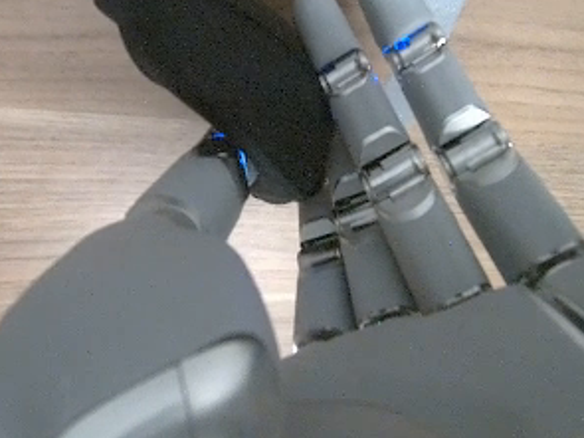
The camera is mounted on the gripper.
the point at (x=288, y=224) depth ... 22 cm
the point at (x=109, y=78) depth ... 16 cm
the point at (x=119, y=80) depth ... 16 cm
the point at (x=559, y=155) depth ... 23 cm
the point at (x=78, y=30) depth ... 14 cm
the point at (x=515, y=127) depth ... 21 cm
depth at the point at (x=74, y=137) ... 17 cm
